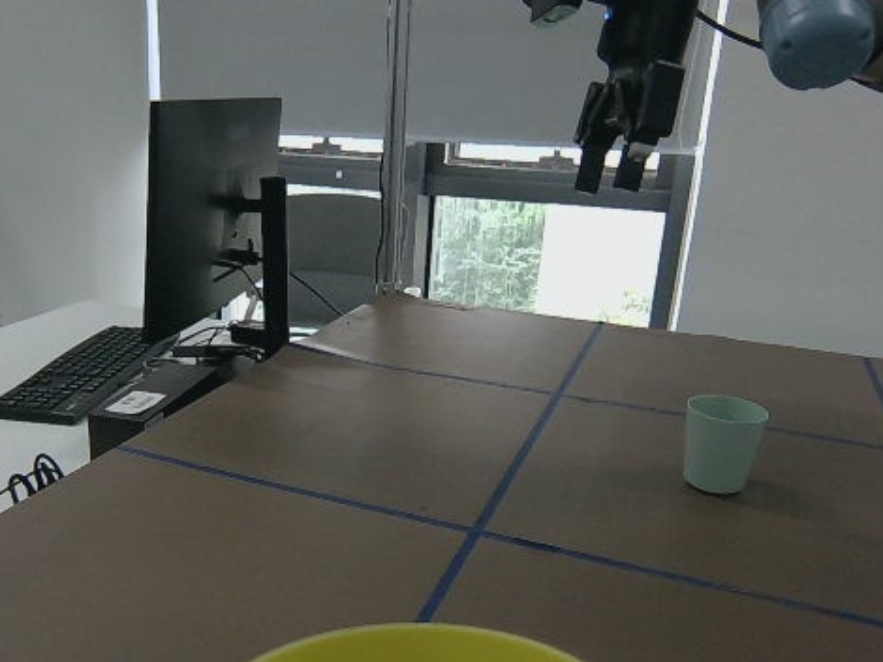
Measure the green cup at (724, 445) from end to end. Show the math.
Actual size ≈ 10.4 cm
Endpoints: (723, 494), (727, 396)
Size in the image = √((727 − 723)² + (494 − 396)²) = 98 px
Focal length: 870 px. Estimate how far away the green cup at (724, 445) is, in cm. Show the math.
Depth = focal length × actual size ÷ size in the image = 870 × 10.4 ÷ 98 = 92.3 cm
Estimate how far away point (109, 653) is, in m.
0.608
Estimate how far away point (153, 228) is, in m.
1.088
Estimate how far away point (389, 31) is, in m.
1.419
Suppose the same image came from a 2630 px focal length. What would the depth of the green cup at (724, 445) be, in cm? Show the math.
Depth = focal length × actual size ÷ size in the image = 2630 × 10.4 ÷ 98 = 279.1 cm
